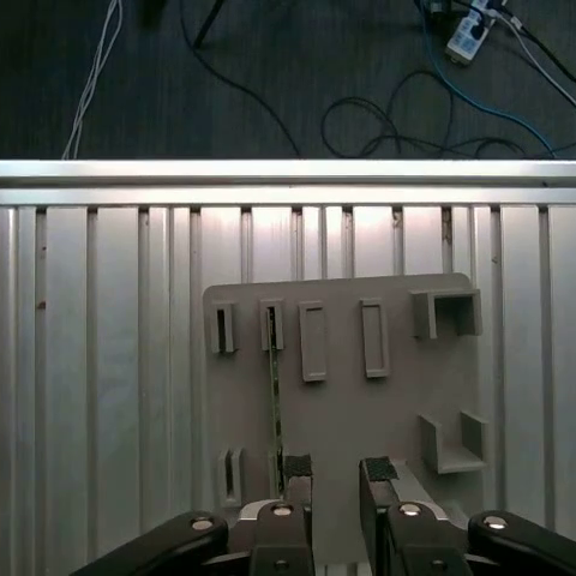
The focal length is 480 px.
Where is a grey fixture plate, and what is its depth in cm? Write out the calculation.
Position in the image: (378, 351)
Edges: (210, 426), (474, 415)
Size in pixels = sqrt((474 - 210)^2 + (426 - 415)^2) = 264 px
Real size: about 19.8 cm
Distance from the camera = focal length * real size / size in pixels = 480 * 19.8 / 264 = 36.0 cm
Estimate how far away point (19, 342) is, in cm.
36.2
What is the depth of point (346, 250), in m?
0.377
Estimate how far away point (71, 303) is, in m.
0.366
